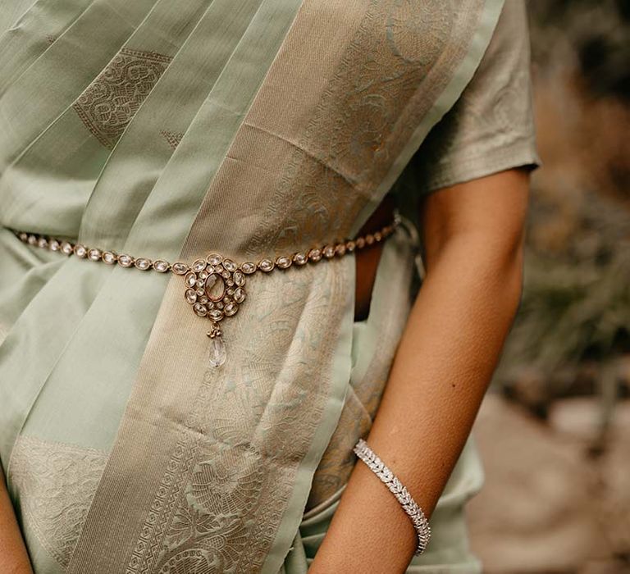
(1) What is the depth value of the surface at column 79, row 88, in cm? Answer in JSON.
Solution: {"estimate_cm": 64.0}
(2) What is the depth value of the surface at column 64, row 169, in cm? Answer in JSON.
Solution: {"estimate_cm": 65.3}
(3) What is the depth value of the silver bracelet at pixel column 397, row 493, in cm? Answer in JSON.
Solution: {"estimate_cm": 67.3}
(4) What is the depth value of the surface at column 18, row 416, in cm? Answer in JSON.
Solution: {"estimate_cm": 64.7}
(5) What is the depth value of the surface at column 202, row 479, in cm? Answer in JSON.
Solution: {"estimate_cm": 63.9}
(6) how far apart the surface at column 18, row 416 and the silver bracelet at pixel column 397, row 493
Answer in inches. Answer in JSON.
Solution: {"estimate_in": 8.4}
